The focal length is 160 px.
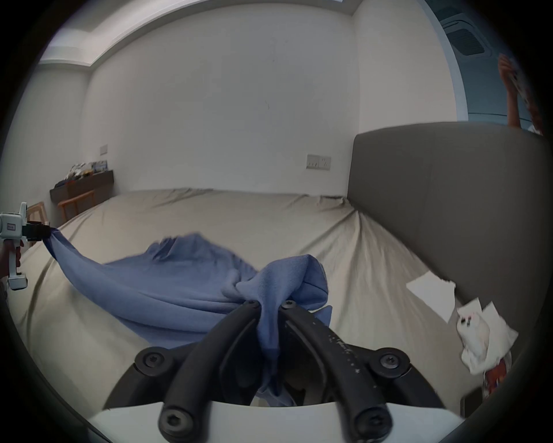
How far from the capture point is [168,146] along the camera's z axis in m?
1.032

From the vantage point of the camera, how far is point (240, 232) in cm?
57.8

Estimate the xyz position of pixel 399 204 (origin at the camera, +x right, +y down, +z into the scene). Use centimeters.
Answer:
(51.5, -7.2, 55.5)

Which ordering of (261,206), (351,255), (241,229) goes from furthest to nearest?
(261,206)
(241,229)
(351,255)

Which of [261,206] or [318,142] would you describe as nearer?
[261,206]

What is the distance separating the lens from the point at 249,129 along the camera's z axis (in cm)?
101.1

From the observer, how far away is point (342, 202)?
1.038 m

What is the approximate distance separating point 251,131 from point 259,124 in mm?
74

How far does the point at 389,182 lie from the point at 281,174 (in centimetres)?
72.4

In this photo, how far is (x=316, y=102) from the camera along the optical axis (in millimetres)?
929

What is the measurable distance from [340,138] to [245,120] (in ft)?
2.240

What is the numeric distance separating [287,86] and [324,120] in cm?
36.2

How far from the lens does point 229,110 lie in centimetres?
95.4

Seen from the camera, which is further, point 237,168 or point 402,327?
point 237,168

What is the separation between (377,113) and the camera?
731 mm

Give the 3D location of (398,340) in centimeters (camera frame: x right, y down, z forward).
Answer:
(22.5, 21.9, 19.2)

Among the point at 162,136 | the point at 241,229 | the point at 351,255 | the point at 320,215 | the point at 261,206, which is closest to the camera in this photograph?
the point at 351,255

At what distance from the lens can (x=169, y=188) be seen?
3.825 ft

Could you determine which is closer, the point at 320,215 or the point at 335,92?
the point at 320,215

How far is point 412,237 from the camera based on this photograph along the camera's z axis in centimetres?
47.2

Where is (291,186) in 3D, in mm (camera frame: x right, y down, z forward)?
(111, -255, 1167)

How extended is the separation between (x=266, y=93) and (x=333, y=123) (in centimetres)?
51.5

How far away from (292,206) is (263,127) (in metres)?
0.602
